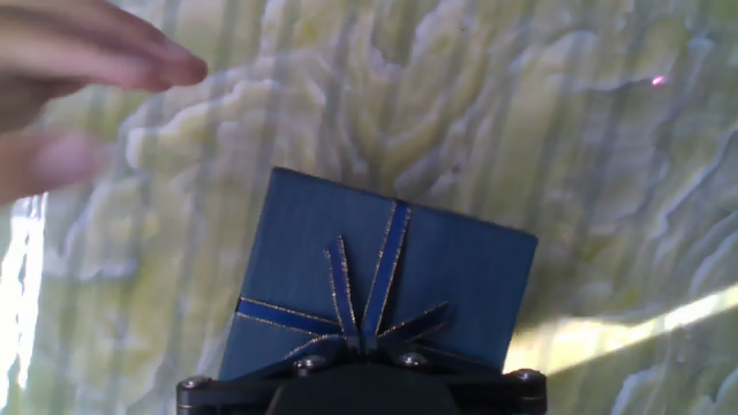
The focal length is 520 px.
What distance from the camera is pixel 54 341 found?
0.40 meters

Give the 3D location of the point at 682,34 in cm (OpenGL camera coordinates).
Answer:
(21.4, 11.7, -36.1)

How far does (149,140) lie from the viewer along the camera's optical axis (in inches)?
14.58

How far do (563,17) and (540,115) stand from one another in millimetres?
67

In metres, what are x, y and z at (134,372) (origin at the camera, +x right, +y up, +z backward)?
(-0.182, -0.130, -0.399)

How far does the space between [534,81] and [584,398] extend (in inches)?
9.64

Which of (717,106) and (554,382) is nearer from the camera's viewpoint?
(717,106)

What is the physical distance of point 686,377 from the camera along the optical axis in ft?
1.32

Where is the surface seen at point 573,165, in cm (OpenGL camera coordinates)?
(14.5, 2.7, -37.6)

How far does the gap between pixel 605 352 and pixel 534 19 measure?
0.828 feet

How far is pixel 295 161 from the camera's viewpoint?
1.226ft

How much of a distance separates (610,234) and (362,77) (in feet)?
0.70

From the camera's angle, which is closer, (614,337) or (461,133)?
(461,133)

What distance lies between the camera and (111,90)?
36.4cm

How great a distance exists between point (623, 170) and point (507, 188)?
0.08 m

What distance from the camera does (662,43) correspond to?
1.187 ft

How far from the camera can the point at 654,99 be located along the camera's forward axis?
0.37 m

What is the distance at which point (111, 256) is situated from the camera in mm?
385

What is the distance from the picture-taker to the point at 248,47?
36.0cm

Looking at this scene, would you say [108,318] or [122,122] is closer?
[122,122]

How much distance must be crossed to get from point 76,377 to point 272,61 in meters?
0.28
